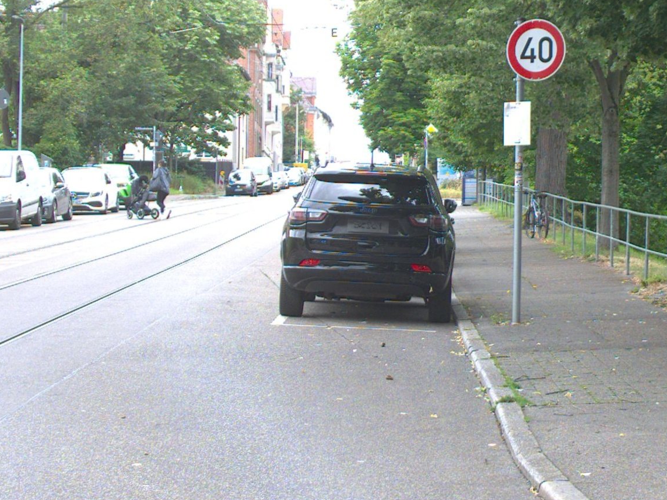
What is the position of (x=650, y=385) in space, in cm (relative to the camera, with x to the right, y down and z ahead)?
(218, 93, 1371)

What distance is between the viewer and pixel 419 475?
10.1m

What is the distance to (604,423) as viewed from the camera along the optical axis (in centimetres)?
1174

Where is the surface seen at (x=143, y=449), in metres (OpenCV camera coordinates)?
(-1.03, 1.07, 10.86)

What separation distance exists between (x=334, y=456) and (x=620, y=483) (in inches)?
73.4

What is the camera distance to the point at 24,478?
9.83 meters

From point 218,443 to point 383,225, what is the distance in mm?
9039

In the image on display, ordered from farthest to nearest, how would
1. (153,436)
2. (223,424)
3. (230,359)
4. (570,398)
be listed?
(230,359)
(570,398)
(223,424)
(153,436)

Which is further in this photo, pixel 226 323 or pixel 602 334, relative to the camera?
pixel 226 323

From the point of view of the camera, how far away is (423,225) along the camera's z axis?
20009 millimetres

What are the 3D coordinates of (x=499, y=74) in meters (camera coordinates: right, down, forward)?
(3.04, -3.18, 36.49)

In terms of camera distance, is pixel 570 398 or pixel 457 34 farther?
pixel 457 34

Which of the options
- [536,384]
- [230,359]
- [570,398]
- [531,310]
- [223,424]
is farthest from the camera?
[531,310]

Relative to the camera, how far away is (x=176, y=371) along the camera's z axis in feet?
48.8

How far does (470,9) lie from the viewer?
3416 centimetres

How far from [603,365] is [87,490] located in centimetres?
648

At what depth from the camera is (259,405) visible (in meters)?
13.1

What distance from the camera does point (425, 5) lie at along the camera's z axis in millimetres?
35382

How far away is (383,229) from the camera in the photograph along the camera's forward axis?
20121 mm

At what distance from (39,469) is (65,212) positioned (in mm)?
42175

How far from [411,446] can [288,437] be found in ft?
2.43

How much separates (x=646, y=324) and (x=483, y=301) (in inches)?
184

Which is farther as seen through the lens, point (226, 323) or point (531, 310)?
point (531, 310)
